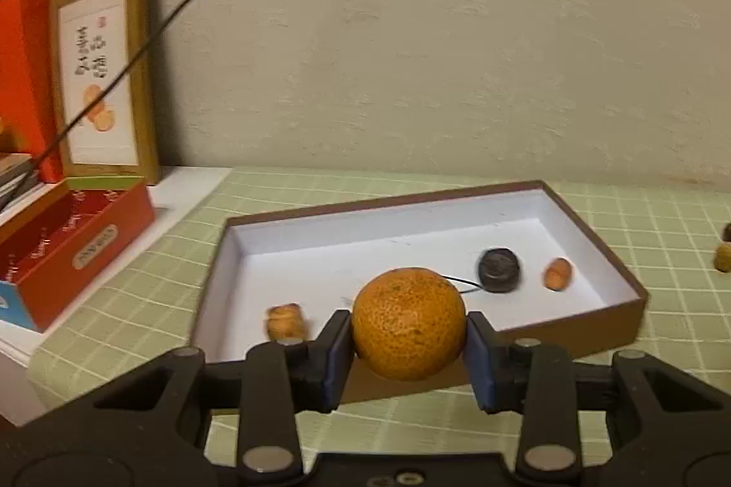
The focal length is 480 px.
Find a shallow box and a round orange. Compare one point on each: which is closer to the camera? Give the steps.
Shallow box: at (577, 330), depth ≈ 31.3 cm
Round orange: at (409, 323), depth ≈ 13.5 cm
Depths: 13.5 < 31.3
Answer: round orange
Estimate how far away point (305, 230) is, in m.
0.47
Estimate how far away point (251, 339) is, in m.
0.36
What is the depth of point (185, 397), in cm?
7.5
